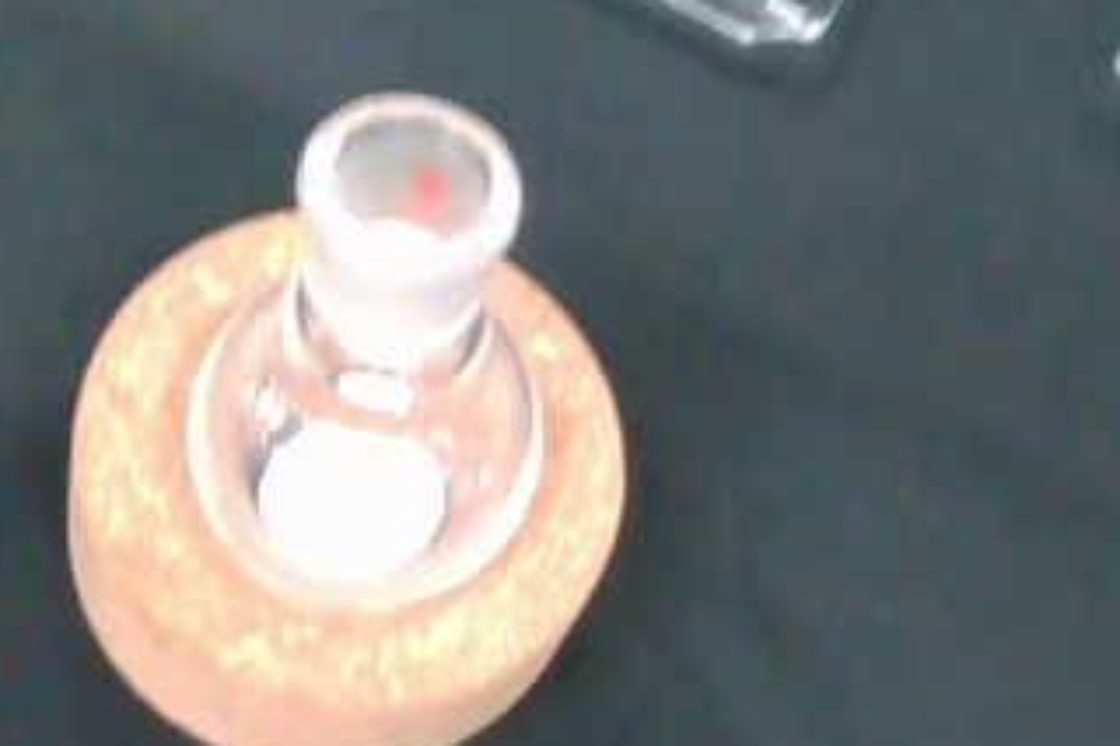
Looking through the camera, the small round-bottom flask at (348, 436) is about 29.8 centimetres away.
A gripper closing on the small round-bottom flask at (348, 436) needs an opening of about 8.3 centimetres.
